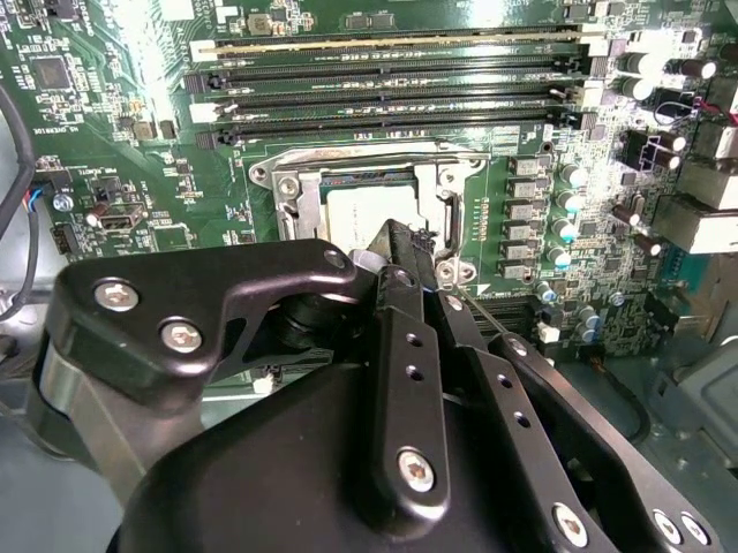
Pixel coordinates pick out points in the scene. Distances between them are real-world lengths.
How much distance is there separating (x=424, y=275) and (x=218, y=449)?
3.44 inches

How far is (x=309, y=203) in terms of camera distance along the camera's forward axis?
198 mm

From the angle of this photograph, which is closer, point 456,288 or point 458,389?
point 458,389

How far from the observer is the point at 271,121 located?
0.19 meters

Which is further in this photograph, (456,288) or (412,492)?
(456,288)

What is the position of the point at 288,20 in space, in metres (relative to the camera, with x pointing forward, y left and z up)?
(0.170, 0.030, 0.096)

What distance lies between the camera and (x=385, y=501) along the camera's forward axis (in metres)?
0.06

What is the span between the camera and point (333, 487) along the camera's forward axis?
0.07m

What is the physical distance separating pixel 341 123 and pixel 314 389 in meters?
0.14

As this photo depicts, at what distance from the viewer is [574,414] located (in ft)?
0.32

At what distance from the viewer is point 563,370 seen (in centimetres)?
25.6

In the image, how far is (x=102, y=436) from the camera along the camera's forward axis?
68 mm

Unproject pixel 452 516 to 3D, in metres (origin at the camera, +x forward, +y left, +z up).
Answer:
(0.067, -0.013, -0.036)

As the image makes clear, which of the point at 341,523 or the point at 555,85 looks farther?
the point at 555,85

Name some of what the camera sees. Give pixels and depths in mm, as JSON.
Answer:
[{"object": "cpu", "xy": [347, 207], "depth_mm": 200}]

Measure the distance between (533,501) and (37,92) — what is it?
0.714ft

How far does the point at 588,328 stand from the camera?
0.790 ft
